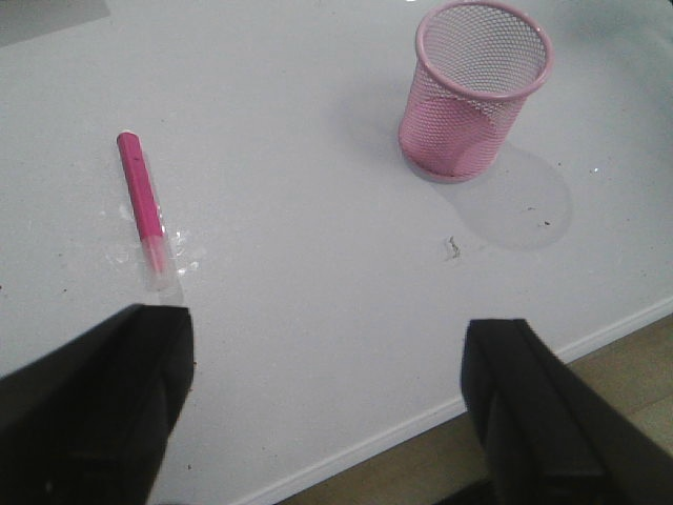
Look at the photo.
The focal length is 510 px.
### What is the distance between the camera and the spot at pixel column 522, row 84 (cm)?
approx. 34.9 centimeters

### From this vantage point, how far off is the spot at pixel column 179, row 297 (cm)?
approx. 34.9 centimeters

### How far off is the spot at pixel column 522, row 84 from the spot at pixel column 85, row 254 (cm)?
approx. 32.0 centimeters

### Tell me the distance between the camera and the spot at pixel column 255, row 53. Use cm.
approx. 45.0 centimeters

